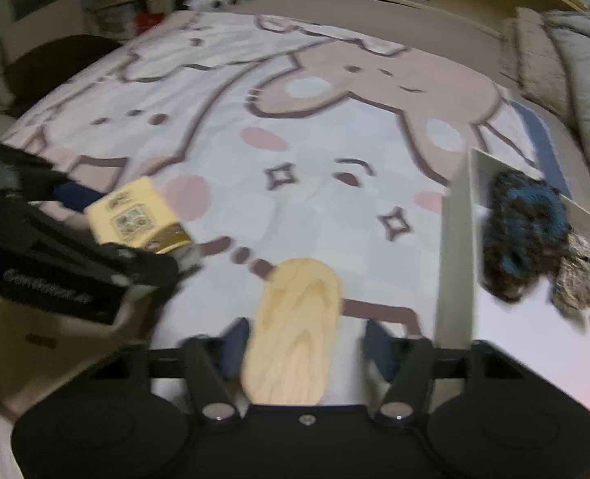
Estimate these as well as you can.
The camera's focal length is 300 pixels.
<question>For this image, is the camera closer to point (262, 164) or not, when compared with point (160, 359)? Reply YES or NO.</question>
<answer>NO.</answer>
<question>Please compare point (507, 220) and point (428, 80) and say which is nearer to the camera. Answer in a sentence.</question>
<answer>When point (507, 220) and point (428, 80) are compared by distance to the camera, the closer is point (507, 220).</answer>
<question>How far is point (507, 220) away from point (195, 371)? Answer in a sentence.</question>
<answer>Taking depth into account, point (507, 220) and point (195, 371) are 0.191 meters apart.</answer>
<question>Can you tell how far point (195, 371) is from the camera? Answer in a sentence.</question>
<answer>The estimated depth of point (195, 371) from the camera is 0.070 meters.</answer>
